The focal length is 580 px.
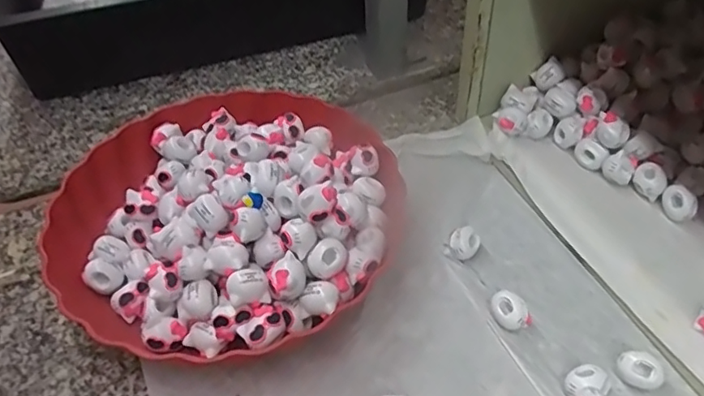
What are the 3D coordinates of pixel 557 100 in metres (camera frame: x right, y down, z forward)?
(0.165, -0.079, 0.463)

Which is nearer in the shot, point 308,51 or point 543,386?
point 543,386

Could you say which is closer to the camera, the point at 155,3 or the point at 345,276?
the point at 345,276

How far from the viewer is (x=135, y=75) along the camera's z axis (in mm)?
583

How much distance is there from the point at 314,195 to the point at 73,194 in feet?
0.64

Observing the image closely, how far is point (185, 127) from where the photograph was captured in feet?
1.57

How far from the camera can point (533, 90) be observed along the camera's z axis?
49.0 cm

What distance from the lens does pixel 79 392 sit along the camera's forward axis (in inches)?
14.24

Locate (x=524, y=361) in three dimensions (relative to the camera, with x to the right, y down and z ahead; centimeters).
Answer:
(10.8, 10.2, 35.9)

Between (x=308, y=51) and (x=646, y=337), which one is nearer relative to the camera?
(x=646, y=337)

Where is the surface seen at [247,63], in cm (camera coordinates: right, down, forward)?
(-10.8, -13.9, 59.7)

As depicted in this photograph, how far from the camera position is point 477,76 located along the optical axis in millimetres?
472

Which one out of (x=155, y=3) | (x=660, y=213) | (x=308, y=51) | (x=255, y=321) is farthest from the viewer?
(x=308, y=51)

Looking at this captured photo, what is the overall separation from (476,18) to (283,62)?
0.752ft

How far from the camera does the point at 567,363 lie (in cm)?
35.9

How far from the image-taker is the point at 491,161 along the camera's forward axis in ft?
1.59

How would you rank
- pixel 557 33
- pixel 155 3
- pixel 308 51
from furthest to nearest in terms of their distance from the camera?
pixel 308 51
pixel 155 3
pixel 557 33

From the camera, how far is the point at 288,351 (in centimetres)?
36.7

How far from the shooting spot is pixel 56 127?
53.7cm

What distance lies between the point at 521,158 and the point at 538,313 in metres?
0.13

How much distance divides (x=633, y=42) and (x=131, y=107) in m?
0.45

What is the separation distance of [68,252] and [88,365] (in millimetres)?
78

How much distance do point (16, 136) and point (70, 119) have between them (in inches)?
1.89
